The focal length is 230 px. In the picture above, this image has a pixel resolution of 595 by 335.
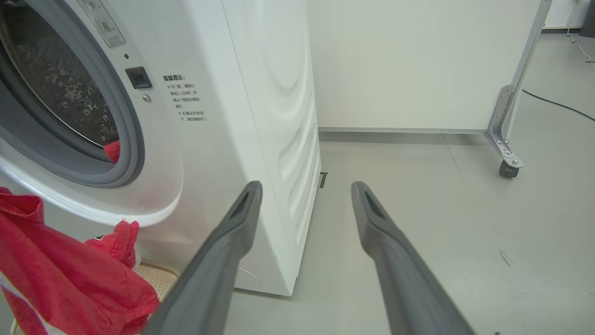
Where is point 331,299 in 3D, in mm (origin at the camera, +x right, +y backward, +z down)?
(82, -496, 257)

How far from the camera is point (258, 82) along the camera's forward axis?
0.969 ft

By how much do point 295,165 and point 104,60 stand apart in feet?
1.095

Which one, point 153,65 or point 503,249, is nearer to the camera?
point 153,65

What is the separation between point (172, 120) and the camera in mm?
240

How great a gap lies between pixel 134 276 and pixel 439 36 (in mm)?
929

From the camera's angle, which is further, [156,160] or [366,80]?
[366,80]

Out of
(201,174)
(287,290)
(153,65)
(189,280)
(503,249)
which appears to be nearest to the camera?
(189,280)

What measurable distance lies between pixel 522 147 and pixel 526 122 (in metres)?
0.226

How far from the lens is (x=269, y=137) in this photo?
0.337 meters

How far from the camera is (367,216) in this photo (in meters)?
0.091

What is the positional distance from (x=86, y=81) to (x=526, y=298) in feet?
3.025

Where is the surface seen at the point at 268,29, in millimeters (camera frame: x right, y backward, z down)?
(-36, -320, -217)

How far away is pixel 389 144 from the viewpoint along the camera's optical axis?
0.935 metres

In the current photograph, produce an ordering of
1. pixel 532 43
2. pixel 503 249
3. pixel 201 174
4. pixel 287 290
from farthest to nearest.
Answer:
pixel 532 43
pixel 503 249
pixel 287 290
pixel 201 174

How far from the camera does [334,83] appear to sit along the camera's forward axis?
799 mm

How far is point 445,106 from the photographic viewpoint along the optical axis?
761 millimetres

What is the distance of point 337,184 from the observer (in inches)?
31.14

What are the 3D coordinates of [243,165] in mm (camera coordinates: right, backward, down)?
(-60, -266, -20)

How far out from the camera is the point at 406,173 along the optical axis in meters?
0.785

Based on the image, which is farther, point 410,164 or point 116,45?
point 410,164

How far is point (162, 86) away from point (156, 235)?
301 mm

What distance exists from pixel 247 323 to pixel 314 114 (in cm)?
57.8
